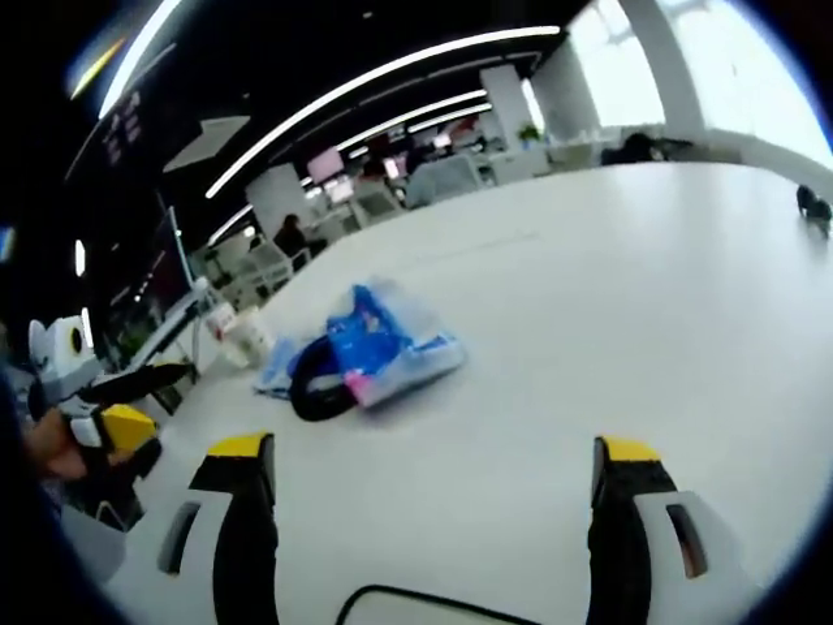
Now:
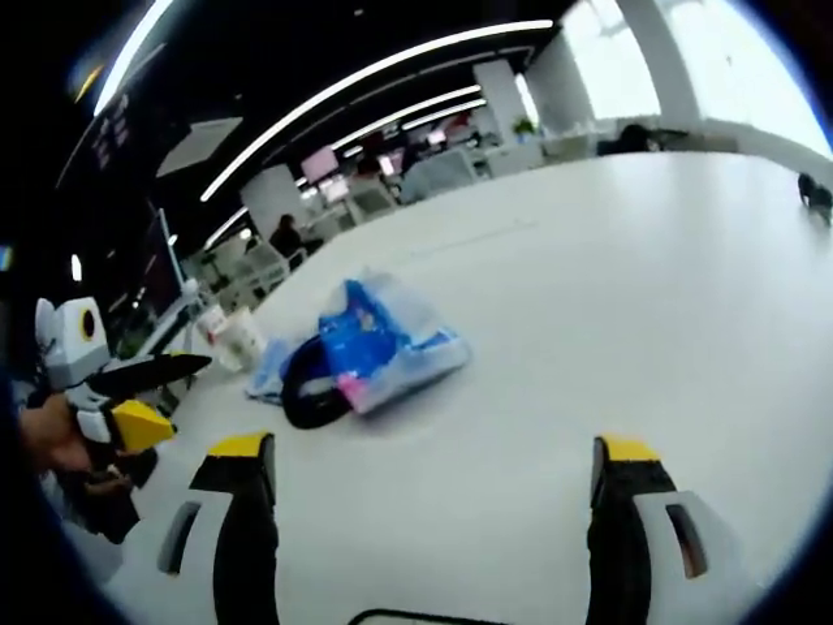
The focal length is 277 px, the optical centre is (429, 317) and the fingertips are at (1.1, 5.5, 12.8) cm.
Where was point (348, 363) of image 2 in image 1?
[354, 362]
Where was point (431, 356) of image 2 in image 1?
[431, 357]
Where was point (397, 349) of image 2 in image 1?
[400, 350]
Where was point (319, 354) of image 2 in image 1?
[327, 353]
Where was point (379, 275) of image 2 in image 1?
[385, 282]
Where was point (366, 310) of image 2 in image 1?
[372, 314]
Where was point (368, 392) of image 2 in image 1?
[373, 388]
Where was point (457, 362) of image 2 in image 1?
[454, 363]
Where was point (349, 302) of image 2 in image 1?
[356, 306]
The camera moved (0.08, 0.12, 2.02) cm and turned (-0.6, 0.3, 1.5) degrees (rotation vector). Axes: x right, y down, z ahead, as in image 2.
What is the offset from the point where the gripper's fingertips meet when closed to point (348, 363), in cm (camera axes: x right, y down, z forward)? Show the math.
In image 1: (354, 362)
Lens distortion: small
With the camera's turn undone = (354, 362) rotated by (0.6, -0.3, -1.5) degrees = (354, 361)
Disparity in x = 354 - 348 = 6 px, too small to triangulate
Depth ~ 21.8 cm
Right of the camera ~ -6.7 cm
Down from the camera ~ 3.8 cm
Offset = (right, down, depth) - fingertips = (-6.7, 3.8, 21.8) - (1.1, 5.5, 12.8) = (-7.8, -1.7, 9.0) cm
Between the fingers? no
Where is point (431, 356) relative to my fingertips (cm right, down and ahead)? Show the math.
In image 1: (431, 357)
Lens distortion: small
With the camera's turn undone = (431, 357) rotated by (0.6, -0.3, -1.5) degrees = (431, 354)
Disparity in y = 354 - 356 = -2 px, too small to triangulate
Depth ~ 19.4 cm
Right of the camera = (x - centre x) * depth / focal length = (431 - 429) * 19.4 / 277 = 0.1 cm
Down from the camera = (y - centre y) * depth / focal length = (356 - 317) * 19.4 / 277 = 2.7 cm
Offset = (right, down, depth) - fingertips = (0.1, 2.7, 19.4) - (1.1, 5.5, 12.8) = (-1.0, -2.8, 6.6) cm
Between the fingers? no
